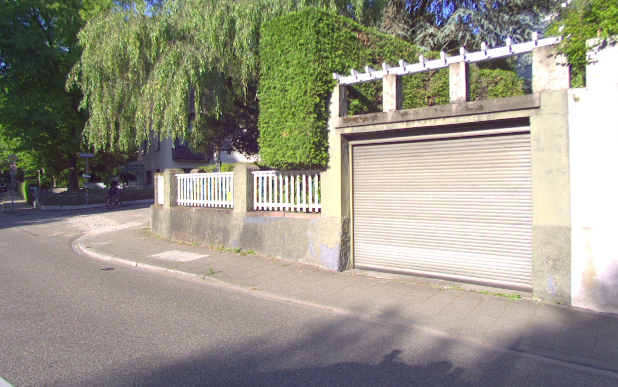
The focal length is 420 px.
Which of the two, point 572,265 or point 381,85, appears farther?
point 381,85

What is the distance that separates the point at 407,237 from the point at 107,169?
38.7 metres

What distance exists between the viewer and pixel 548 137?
19.1 ft

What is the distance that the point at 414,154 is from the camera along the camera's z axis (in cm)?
716

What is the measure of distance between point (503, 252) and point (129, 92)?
10547 mm

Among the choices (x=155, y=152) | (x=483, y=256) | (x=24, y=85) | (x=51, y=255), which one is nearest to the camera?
(x=483, y=256)

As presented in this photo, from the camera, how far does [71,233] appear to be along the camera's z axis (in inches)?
547

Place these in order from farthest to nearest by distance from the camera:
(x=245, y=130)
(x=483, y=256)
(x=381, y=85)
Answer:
(x=245, y=130), (x=381, y=85), (x=483, y=256)

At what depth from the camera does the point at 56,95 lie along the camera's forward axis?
23.0 m

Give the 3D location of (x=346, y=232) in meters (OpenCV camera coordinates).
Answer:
(0.66, 0.68, 7.67)

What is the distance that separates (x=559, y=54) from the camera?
5743 mm

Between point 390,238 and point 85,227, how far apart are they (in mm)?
12978

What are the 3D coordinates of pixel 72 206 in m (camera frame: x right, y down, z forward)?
(-13.77, 0.72, 23.62)

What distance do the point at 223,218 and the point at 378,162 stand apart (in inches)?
149

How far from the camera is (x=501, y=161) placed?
6496 mm

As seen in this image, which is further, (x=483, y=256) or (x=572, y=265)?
(x=483, y=256)

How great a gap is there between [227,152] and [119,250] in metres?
8.78

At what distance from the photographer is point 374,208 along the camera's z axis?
25.3 ft

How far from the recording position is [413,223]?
724 cm

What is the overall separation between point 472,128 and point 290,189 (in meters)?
3.56

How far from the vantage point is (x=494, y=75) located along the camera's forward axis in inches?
446

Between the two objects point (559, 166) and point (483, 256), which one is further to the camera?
point (483, 256)

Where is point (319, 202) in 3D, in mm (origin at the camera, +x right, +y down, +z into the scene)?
(184, 166, 8110)
